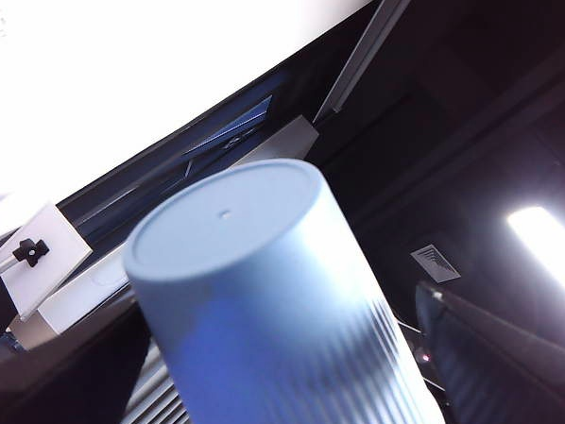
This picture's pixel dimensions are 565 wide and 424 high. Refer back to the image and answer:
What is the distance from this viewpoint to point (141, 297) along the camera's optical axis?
101mm

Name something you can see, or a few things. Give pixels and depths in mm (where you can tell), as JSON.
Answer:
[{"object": "ribbed blue cup", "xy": [262, 306], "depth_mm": 93}, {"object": "lamp", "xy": [544, 240]}]

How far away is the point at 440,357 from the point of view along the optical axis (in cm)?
10.9

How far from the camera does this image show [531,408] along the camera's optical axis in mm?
77

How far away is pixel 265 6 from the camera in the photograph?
46.57 inches

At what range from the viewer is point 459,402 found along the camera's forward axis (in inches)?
3.97

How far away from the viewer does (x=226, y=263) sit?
91mm

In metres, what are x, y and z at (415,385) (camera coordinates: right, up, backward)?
(0.034, -0.044, -0.109)

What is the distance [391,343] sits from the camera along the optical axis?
0.11 metres

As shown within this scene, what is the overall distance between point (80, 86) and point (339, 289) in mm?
1053

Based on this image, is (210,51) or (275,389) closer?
(275,389)

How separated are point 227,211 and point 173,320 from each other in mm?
29

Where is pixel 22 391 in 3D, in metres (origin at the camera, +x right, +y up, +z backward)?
(-0.043, -0.030, -0.072)

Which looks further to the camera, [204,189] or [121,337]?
[204,189]

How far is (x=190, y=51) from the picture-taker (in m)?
1.13

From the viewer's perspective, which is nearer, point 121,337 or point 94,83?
point 121,337

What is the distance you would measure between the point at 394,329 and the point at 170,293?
57 mm
